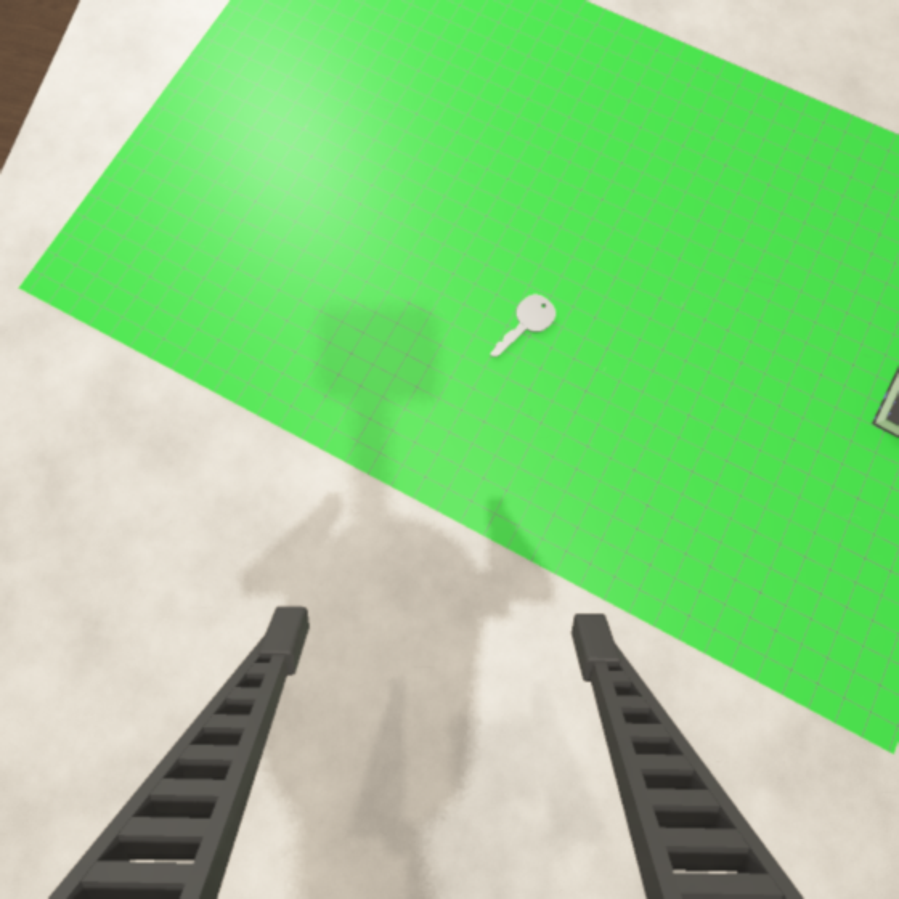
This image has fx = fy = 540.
(1) Could you tell me the side and height adjustment to line the gripper up with the key?
Solution: Right by 5.9 centimeters; up by 1.3 centimeters
(2) left/right distance from the fingertips to point (705, 474)
Solution: Right by 17.9 centimeters
(3) Identify whether point (549, 350) is left or right of the gripper in the image.
Solution: Right
